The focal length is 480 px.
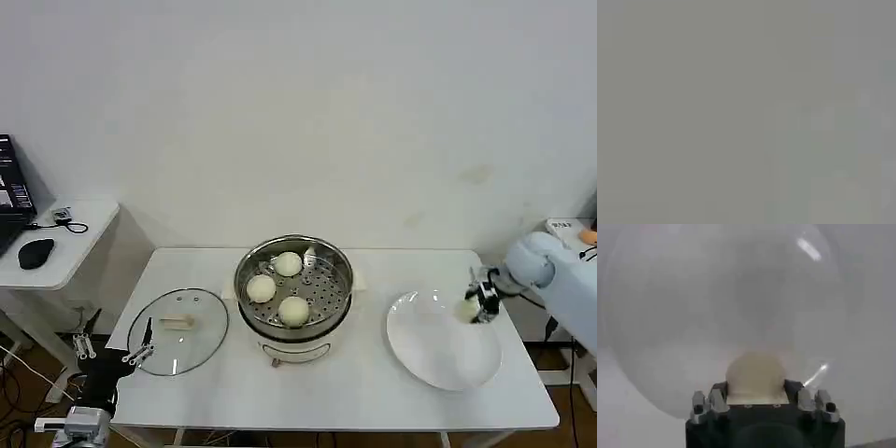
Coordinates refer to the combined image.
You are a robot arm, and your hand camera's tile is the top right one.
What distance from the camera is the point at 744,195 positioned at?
71.8cm

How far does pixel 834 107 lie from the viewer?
701 millimetres

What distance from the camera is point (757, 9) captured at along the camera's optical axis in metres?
0.677

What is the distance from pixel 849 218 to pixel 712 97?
0.870 ft

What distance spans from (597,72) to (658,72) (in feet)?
0.293

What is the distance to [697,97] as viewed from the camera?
0.694m

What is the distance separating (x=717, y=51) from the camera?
0.684 meters

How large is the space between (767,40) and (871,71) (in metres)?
0.147

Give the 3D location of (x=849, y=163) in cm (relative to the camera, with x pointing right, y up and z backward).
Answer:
(14.2, -7.3, -71.4)

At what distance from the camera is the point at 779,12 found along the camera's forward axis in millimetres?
678

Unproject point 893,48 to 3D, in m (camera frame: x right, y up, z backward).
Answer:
(0.193, 0.084, -0.690)

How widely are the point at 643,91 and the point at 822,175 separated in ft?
0.929

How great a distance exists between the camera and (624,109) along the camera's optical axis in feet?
2.277

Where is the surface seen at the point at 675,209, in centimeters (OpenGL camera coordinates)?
(-10.8, -14.8, -71.9)

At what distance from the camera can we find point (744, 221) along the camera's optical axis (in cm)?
72.4

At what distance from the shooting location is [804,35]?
2.244ft

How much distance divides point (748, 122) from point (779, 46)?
115mm

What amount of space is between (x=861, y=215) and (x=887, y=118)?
0.146m
